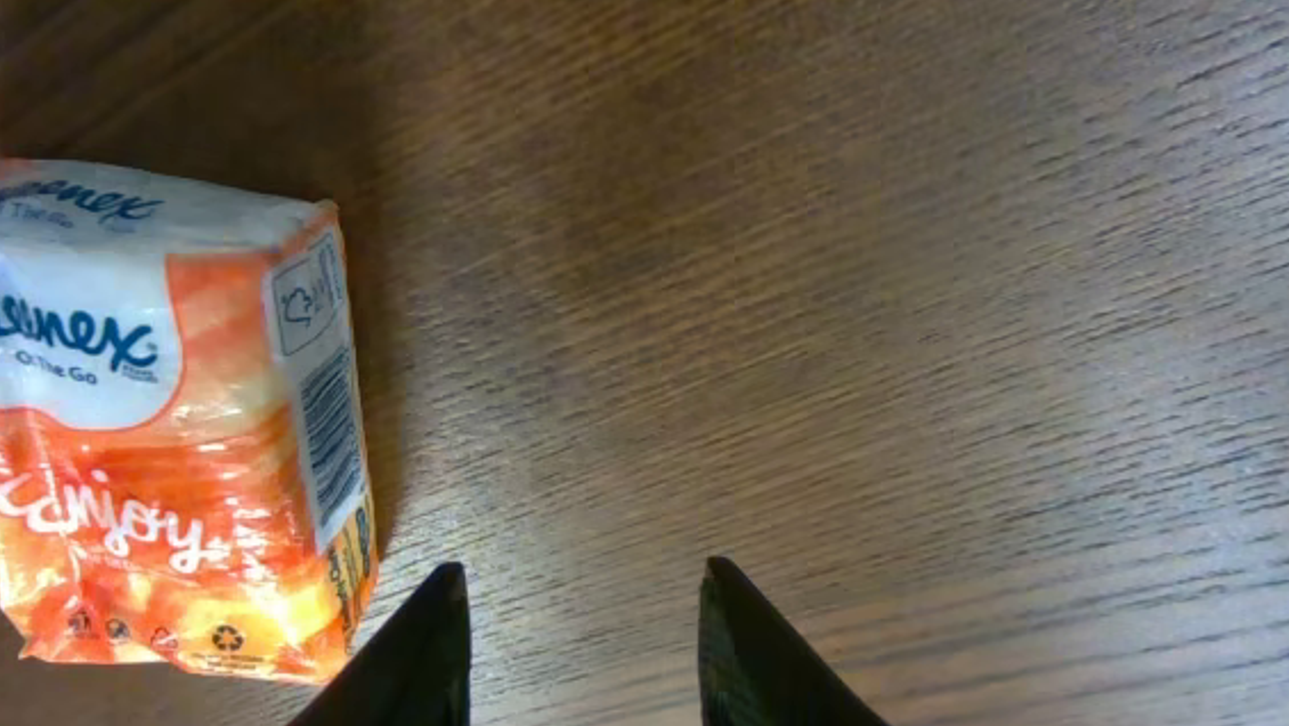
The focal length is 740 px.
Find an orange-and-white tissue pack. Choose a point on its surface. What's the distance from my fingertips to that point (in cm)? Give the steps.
Where the fingertips would meet: at (582, 599), depth ≈ 9.5 cm
Orange-and-white tissue pack: at (103, 309), depth ≈ 8.5 cm
Forward = object depth − fingertip depth = 8.5 − 9.5 = -1.0 cm
Right of the fingertips ≈ -5.5 cm
Down from the fingertips ≈ -3.7 cm
Straight-line distance = √(forward² + right² + down²) = √((-1.0)² + (-5.5)² + (-3.7)²) = 6.7 cm
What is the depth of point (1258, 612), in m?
0.127
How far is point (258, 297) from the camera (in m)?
0.087
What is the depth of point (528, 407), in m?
0.118
